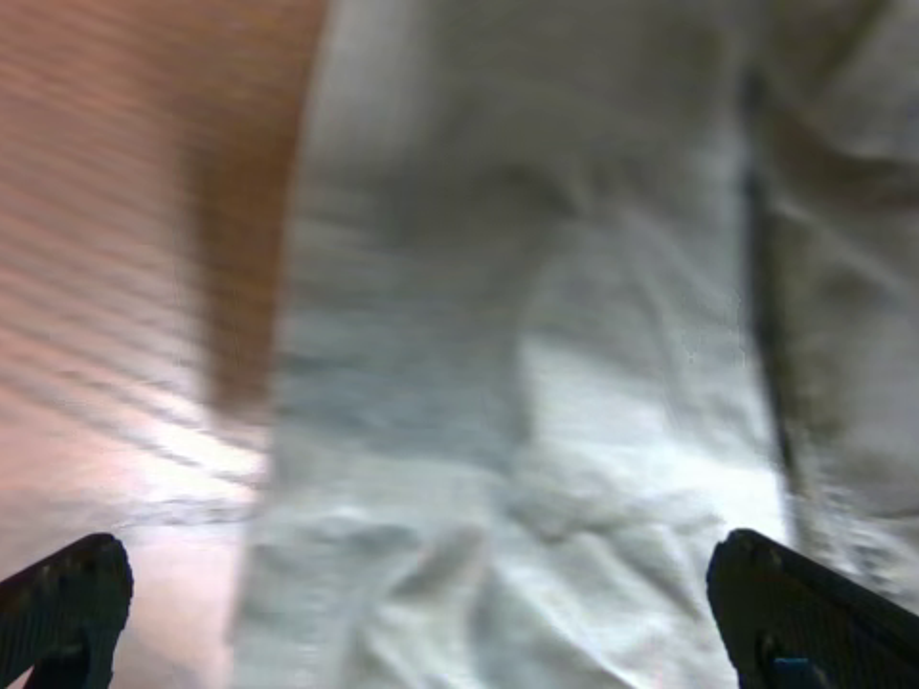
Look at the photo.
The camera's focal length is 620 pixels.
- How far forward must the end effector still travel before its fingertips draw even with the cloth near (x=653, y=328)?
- 83 millimetres
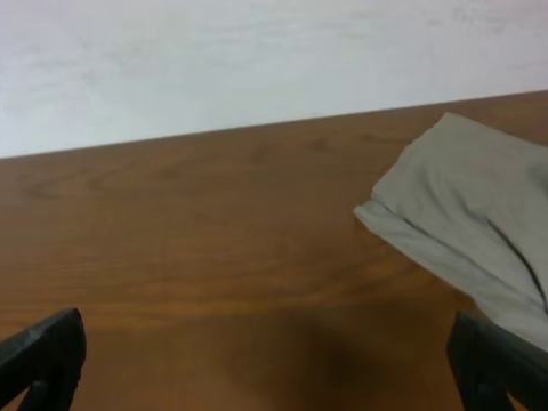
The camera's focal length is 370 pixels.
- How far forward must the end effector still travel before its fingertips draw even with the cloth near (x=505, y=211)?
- 279 millimetres
